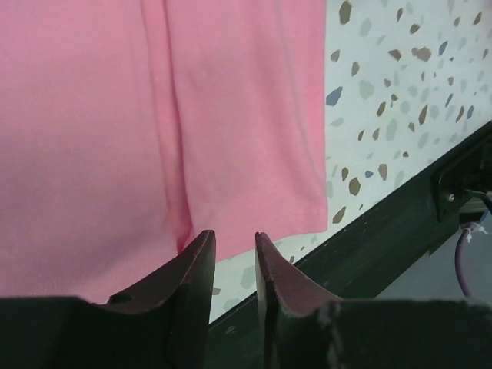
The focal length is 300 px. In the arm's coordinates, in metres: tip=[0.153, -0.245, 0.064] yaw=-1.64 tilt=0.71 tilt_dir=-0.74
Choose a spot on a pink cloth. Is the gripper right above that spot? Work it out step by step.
Pink cloth: at (161, 121)
Going straight down, the gripper lands at: (193, 198)
Error right in the picture: about -0.017 m
Error up in the picture: about 0.051 m
Picture right, in the arm's axes = (cos(yaw), sin(yaw)) = (cos(-1.64), sin(-1.64)) = (-0.069, -0.998)
Picture up, in the arm's axes = (-sin(yaw), cos(yaw)) = (0.998, -0.069)
Move = error right * picture right + error up * picture up = -0.017 * (-0.069, -0.998) + 0.051 * (0.998, -0.069) = (0.052, 0.013) m
Target = tip + move = (0.153, -0.245) + (0.052, 0.013) = (0.205, -0.232) m
Length of the move = sqrt(0.052^2 + 0.013^2) = 0.054 m
Lined up (within 0.02 m)? 0.054 >= 0.02, so no
